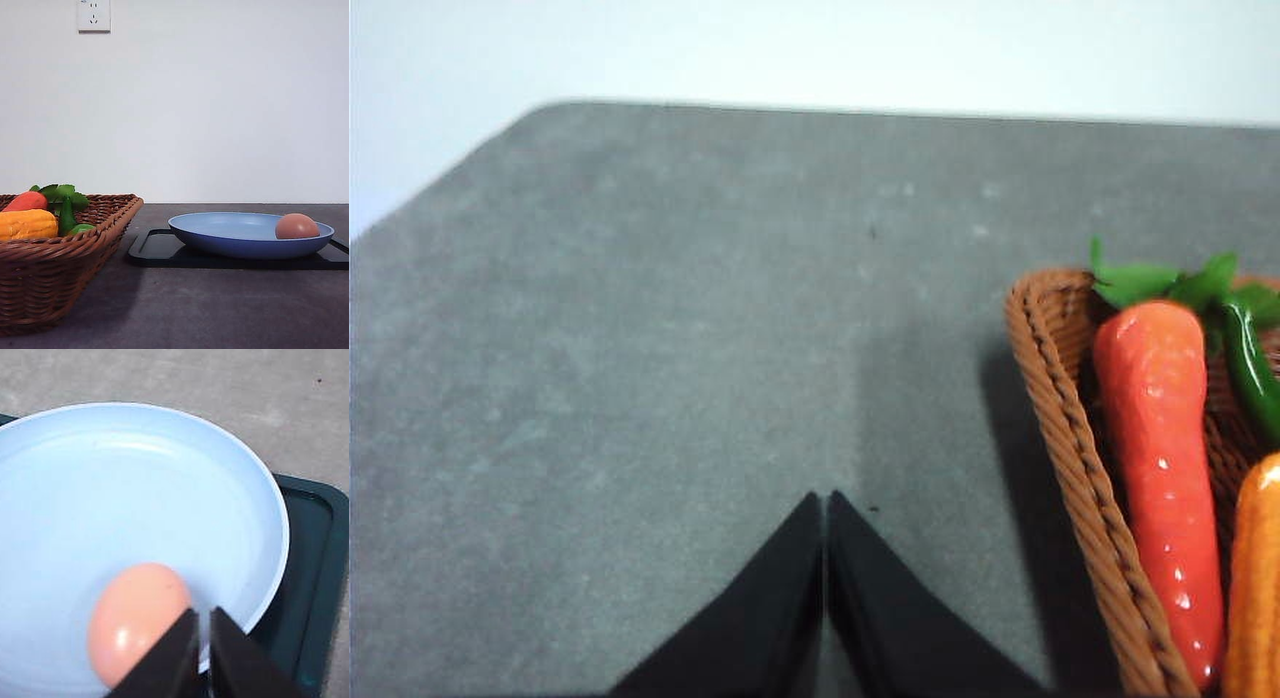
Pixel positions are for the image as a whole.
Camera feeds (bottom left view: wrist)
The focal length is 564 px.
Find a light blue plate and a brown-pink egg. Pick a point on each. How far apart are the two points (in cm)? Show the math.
Light blue plate: pixel (30, 542), depth ≈ 31.2 cm
Brown-pink egg: pixel (135, 623), depth ≈ 23.1 cm
Difference in the image plane ≈ 7.2 cm
Depth difference = 31.2 − 23.1 = 8.1 cm
Distance = √(difference in the image plane² + depth difference²) = √(7.2² + 8.1²) = 10.8 cm
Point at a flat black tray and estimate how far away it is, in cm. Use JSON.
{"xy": [315, 567], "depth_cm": 29.9}
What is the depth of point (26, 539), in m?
0.313
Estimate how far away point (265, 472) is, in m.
0.310
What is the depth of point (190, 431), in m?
0.345
